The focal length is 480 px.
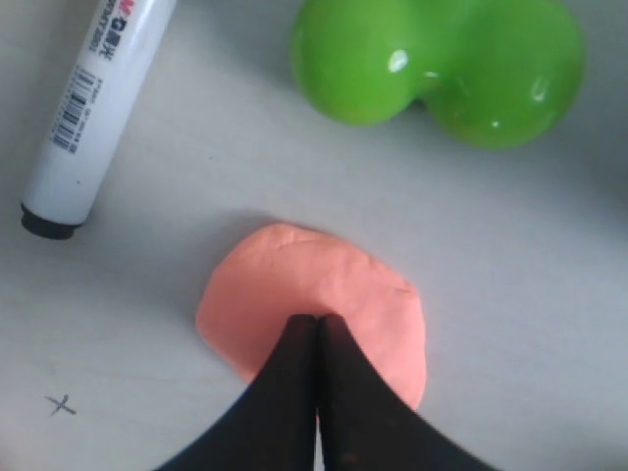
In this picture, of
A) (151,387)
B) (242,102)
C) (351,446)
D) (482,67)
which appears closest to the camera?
(351,446)

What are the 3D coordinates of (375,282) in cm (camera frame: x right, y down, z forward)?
(1.7, 1.8, 13.5)

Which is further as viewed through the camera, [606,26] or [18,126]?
[18,126]

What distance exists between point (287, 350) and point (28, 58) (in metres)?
0.108

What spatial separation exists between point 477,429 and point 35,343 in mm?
143

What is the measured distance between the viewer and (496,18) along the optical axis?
106mm

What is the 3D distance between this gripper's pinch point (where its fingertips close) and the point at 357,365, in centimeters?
3.0

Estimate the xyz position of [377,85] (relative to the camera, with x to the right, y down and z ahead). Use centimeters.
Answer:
(1.4, -2.9, 10.7)

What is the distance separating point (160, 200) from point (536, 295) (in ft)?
0.368

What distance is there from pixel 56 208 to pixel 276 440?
0.099 meters

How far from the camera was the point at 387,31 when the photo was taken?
0.104 m

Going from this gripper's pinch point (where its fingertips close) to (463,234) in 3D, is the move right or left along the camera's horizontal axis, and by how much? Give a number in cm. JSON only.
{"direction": "right", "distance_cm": 4.1}

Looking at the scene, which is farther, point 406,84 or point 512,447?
point 512,447

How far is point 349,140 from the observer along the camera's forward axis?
0.434ft

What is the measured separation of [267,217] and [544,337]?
0.290 ft

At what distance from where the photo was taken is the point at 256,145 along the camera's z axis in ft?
0.441

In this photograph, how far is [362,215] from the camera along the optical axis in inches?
5.43

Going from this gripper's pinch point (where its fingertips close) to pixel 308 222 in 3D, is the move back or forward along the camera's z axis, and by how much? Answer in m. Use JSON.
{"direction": "forward", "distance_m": 0.020}

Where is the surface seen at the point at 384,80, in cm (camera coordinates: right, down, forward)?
(1.6, -3.0, 10.7)

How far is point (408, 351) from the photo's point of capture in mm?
135

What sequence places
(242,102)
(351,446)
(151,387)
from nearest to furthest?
(351,446), (242,102), (151,387)

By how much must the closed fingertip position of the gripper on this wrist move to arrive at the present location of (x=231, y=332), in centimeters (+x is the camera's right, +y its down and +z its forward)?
(-2.5, -0.1, 1.6)

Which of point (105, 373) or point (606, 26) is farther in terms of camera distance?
point (105, 373)

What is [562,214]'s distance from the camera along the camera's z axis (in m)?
0.133

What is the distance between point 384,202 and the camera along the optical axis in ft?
0.447

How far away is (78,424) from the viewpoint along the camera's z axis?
0.543 ft

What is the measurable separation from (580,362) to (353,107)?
0.103m
